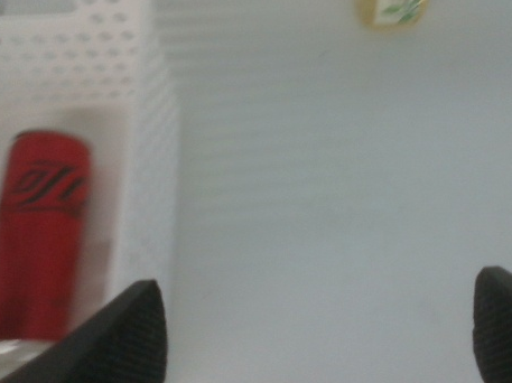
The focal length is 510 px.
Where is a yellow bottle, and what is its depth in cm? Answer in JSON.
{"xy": [391, 0], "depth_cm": 42.5}
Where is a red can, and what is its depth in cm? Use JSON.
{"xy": [30, 267], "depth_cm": 28.6}
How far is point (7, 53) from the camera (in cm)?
34.5
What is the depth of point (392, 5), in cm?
42.9
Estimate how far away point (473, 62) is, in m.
0.47
